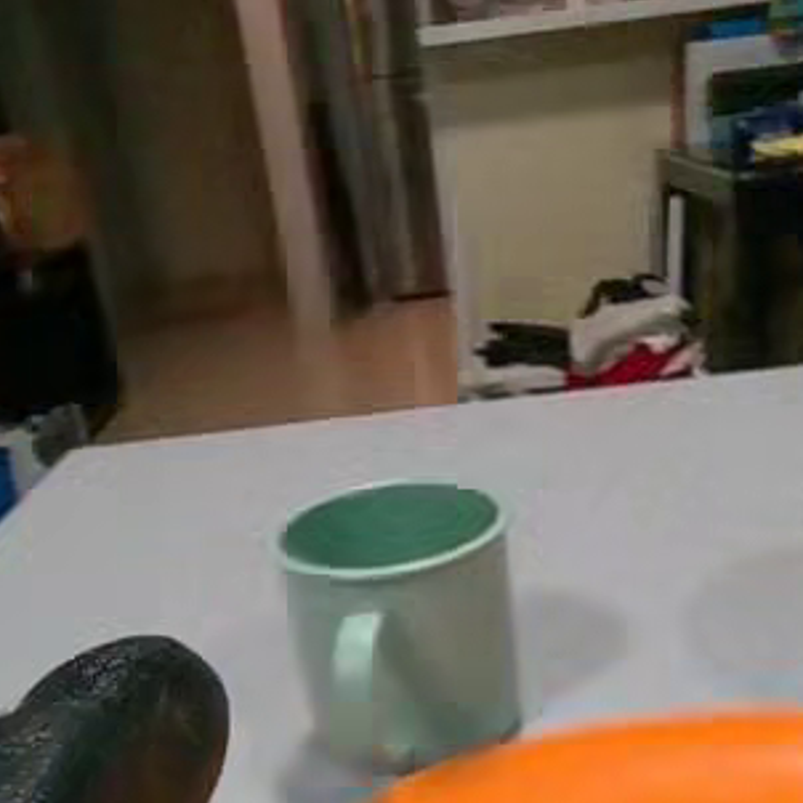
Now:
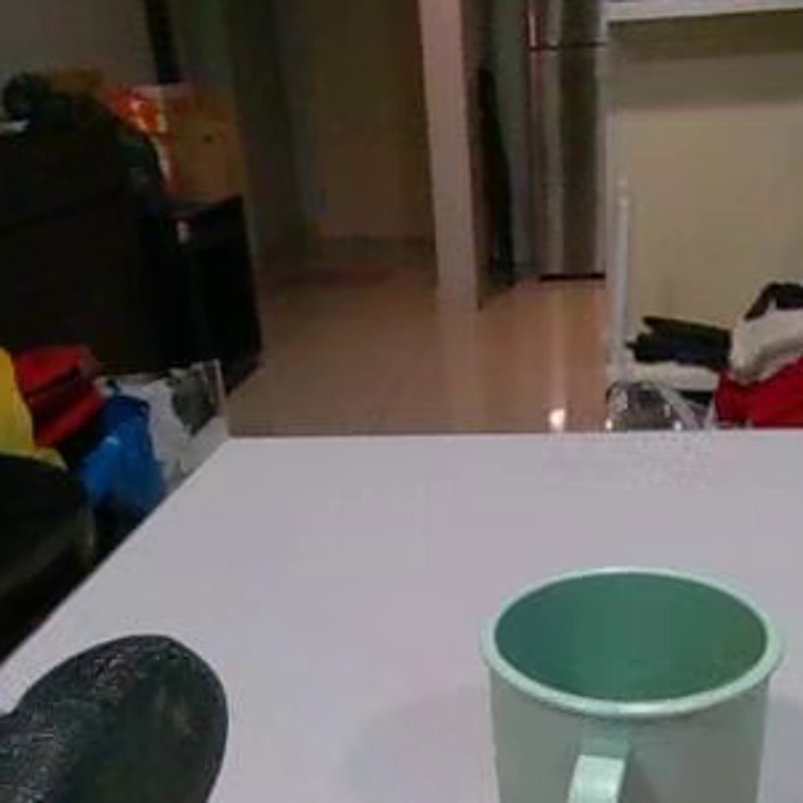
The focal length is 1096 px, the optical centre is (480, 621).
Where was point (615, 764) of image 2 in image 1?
[371, 617]
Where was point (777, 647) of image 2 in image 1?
[509, 518]
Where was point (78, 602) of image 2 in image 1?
out of view
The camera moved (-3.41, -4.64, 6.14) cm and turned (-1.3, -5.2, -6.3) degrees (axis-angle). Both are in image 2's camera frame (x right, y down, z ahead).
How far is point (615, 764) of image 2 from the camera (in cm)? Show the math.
In image 1: (371, 617)
Lens distortion: small
Corrected for the turn = (371, 617) rotated by (1.3, 5.2, 6.3) degrees = (473, 586)
Disparity in y = 586 − 764 = -178 px
Pixels from centre = 586 − 621 = -35 px
Depth = (focal length × move down − pixels from centre × move ahead) / disparity = (1096 × (-4.64) − (-35) × 6.14) / (-178) = (-5085.44 − (-214.9)) / (-178) = -4870.54 / (-178) = 27.4 cm
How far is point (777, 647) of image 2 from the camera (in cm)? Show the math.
In image 1: (509, 518)
Lens distortion: small
Corrected for the turn = (509, 518) rotated by (1.3, 5.2, 6.3) degrees = (622, 501)
Disparity in x = 622 − 777 = -155 px
Pixels from centre = 622 − 480 = 142 px
Depth = (focal length × move right − pixels from centre × move ahead) / disparity = (1096 × (-3.41) − 142 × 6.14) / (-155) = (-3737.36 − 871.88) / (-155) = -4609.24 / (-155) = 29.7 cm
